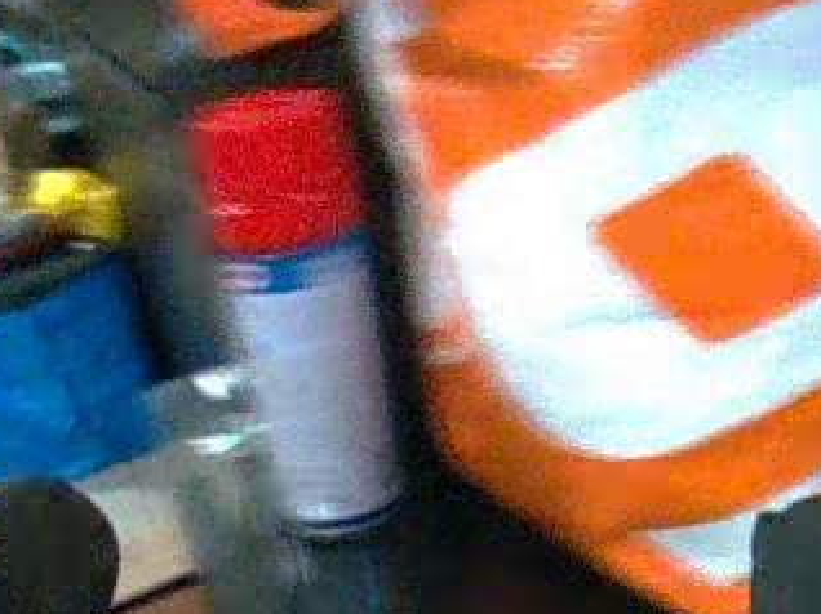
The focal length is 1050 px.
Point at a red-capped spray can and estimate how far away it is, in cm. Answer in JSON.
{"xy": [272, 150], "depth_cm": 38.6}
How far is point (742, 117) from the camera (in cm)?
29.7
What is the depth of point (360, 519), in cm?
49.1
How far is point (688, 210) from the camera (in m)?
0.310
